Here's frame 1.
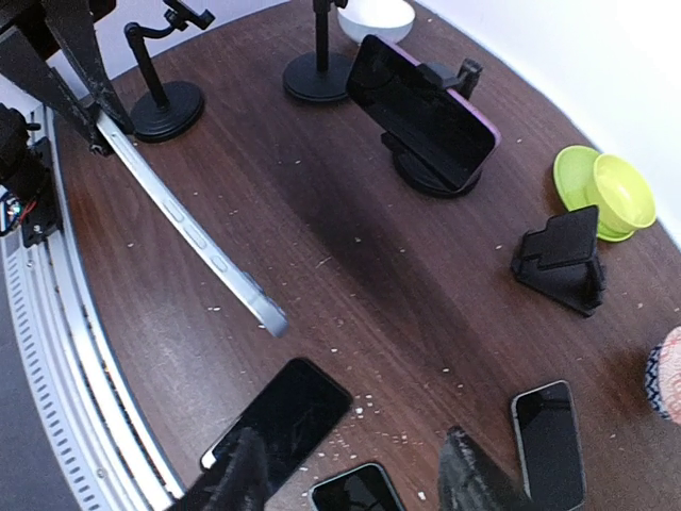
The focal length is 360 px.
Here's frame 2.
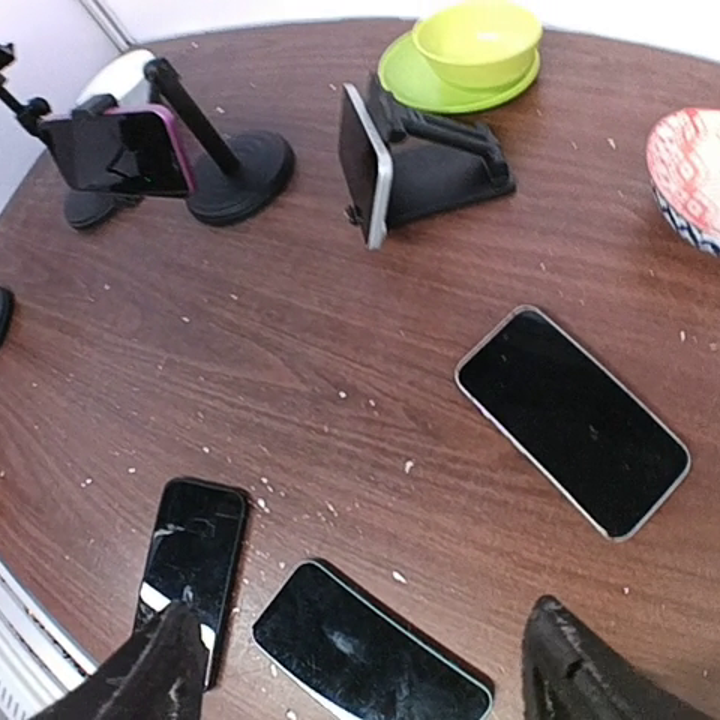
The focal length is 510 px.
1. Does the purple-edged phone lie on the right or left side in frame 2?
Left.
